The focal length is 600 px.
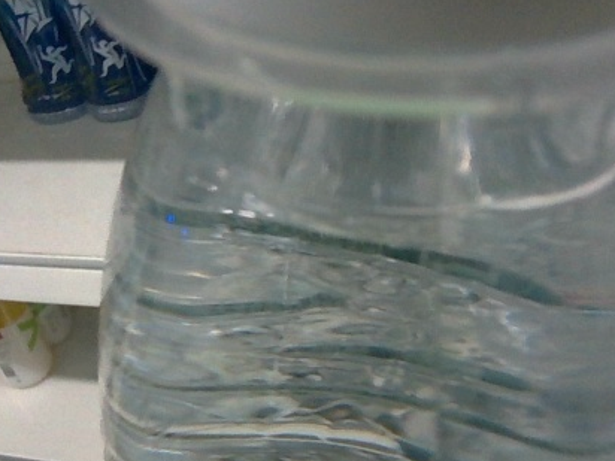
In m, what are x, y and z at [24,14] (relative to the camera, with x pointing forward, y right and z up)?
(0.545, -0.263, 0.202)

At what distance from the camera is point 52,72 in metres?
0.58

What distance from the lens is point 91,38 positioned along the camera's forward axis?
546 millimetres

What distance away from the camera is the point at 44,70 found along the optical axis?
0.58m

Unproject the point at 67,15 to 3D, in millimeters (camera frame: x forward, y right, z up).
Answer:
(536, -218, 196)

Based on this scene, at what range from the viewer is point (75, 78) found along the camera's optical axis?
23.29 inches

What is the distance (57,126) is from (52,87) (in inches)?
1.54

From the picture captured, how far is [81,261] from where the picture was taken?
40.7cm

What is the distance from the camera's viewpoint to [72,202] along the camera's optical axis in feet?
1.56

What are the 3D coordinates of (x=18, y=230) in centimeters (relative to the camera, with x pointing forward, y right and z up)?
(44.8, -22.3, 0.0)

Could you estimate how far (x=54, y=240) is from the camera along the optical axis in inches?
16.93

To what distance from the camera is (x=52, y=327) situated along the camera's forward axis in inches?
28.78

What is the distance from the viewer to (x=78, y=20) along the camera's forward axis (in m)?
0.54
